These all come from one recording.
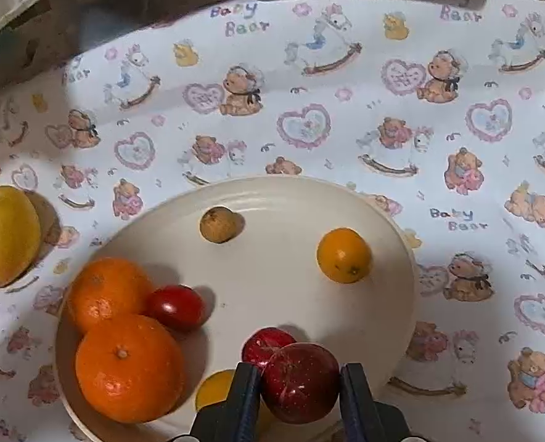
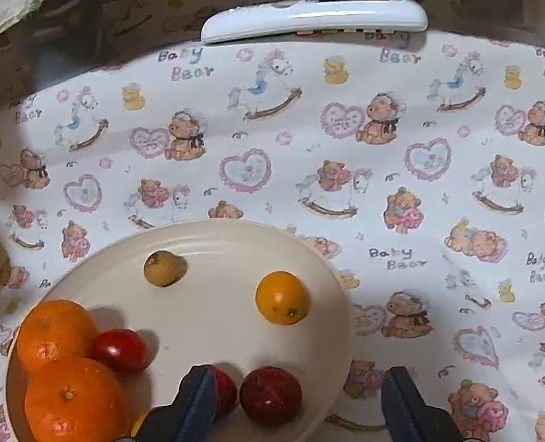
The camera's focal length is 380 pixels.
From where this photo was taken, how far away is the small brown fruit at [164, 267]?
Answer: Approximately 23.4 cm
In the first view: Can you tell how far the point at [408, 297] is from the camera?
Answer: Approximately 15.6 cm
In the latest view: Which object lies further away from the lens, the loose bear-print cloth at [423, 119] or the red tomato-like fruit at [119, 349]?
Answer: The loose bear-print cloth
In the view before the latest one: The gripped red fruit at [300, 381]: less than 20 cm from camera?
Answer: Yes
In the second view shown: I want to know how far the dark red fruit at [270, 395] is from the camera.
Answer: Approximately 14.3 cm
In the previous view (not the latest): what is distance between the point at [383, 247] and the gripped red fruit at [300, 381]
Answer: Approximately 10.5 cm
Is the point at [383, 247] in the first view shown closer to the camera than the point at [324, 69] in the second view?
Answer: Yes
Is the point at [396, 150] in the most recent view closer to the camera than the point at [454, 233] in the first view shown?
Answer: No
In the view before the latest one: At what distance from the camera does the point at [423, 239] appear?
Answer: Approximately 22.1 cm
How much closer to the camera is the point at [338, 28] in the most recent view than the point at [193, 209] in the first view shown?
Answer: 5.5 cm
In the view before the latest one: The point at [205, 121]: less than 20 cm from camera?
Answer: No
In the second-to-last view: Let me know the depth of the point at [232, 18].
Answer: Approximately 21.4 cm
